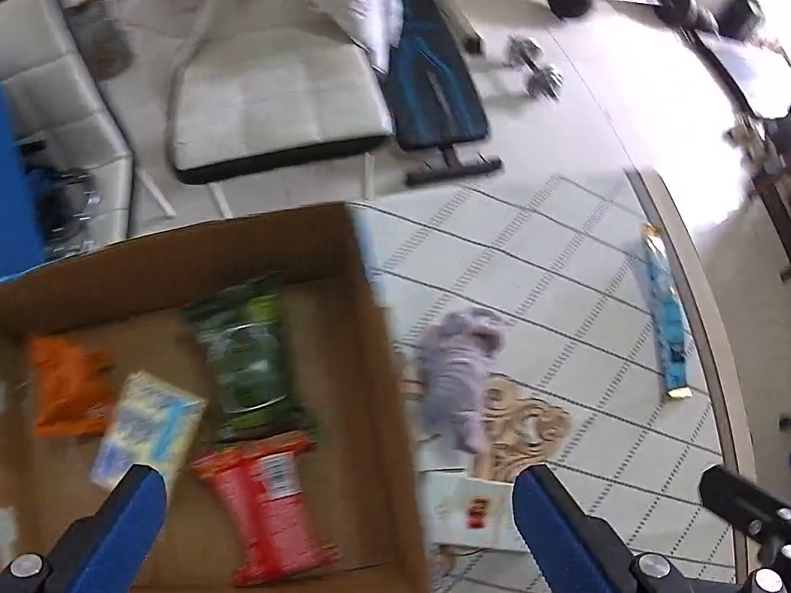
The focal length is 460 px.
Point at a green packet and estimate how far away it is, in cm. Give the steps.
Pixel: (251, 364)
Opposite edges: (230, 286), (262, 437)
Size in pixels = √((262 − 230)² + (437 − 286)²) = 154 px
Actual size ≈ 11.5 cm
Depth = focal length × actual size / size in pixels = 460 × 11.5 / 154 = 34.4 cm
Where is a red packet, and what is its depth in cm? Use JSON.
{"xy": [278, 518], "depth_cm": 30.7}
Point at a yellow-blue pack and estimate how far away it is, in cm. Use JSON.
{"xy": [146, 424], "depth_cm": 31.7}
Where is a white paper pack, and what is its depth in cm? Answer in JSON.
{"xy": [473, 511], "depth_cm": 33.9}
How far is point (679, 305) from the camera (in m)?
0.359
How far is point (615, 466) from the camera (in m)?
0.352
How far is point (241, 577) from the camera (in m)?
0.306
